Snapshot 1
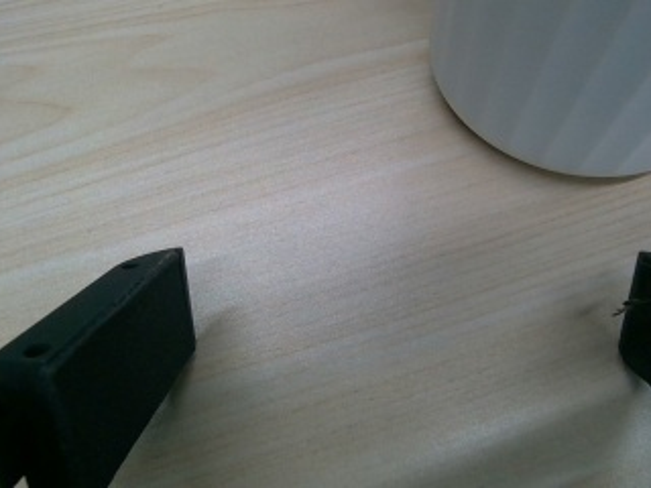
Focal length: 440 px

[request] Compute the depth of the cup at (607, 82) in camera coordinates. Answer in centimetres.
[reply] ~7.9cm
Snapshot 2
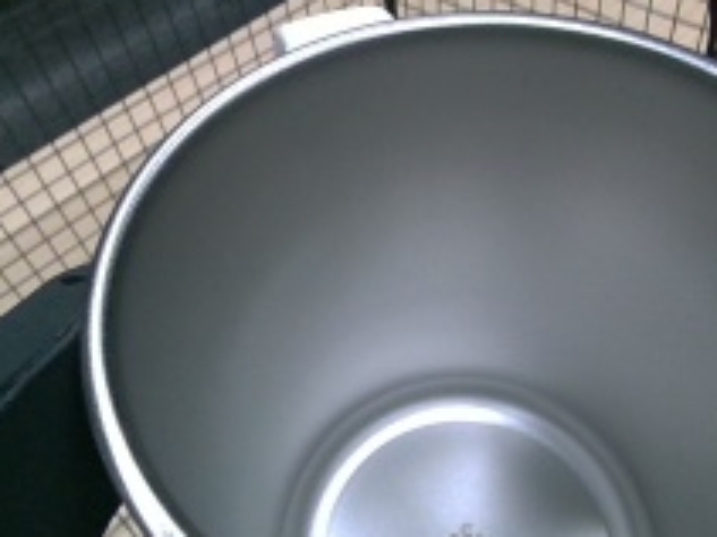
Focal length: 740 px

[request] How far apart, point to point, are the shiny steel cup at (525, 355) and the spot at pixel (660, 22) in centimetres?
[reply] ~45.8cm
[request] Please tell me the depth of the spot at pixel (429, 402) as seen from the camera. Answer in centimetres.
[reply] ~12.7cm
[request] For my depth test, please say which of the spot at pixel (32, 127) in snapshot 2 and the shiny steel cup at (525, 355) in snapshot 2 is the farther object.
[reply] the spot at pixel (32, 127) in snapshot 2
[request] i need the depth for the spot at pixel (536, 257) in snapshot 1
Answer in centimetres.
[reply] ~10.2cm
